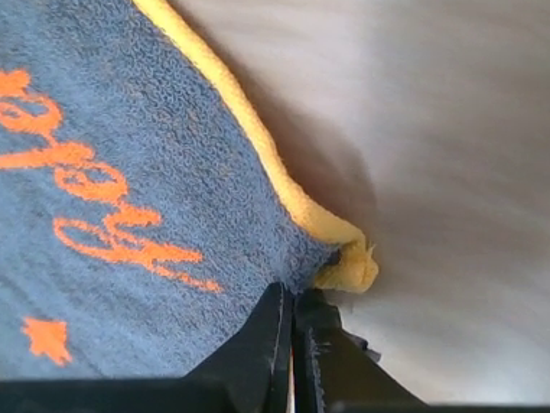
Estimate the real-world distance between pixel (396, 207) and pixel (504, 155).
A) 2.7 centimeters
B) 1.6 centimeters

A

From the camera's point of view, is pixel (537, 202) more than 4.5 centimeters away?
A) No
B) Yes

B

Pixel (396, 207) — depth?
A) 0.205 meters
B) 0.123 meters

B

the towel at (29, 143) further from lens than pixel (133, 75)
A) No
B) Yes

B

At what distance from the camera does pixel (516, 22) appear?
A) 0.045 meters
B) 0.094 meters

B

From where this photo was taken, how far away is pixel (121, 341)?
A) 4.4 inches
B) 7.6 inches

B

